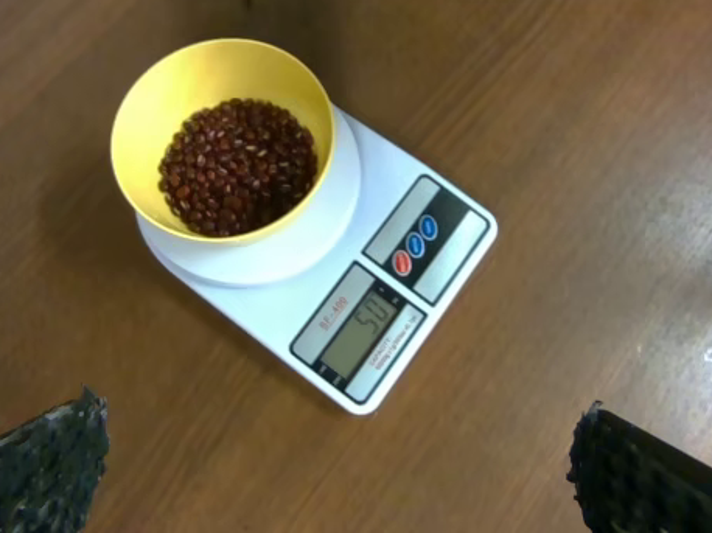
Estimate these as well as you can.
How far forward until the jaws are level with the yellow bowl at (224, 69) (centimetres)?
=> 24.5 centimetres ahead.
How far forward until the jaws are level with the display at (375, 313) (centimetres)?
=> 18.9 centimetres ahead.
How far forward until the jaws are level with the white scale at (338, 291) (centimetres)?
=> 19.5 centimetres ahead.
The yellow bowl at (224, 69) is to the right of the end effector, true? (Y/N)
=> N
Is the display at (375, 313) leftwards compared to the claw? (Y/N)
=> N
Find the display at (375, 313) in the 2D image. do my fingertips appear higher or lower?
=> In the 2D image, the fingertips appear lower than the display at (375, 313).
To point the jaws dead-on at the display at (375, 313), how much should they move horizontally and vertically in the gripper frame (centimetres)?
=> Shift 1.7 centimetres right and 9.5 centimetres down.
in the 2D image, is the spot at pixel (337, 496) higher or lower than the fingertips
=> The spot at pixel (337, 496) is lower in the 2D image.
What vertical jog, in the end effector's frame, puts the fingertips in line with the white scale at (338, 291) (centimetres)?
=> You'd move 8.3 centimetres down.
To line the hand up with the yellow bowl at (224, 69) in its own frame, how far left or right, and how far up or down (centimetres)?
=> Go 7.3 centimetres left and 3.9 centimetres up.
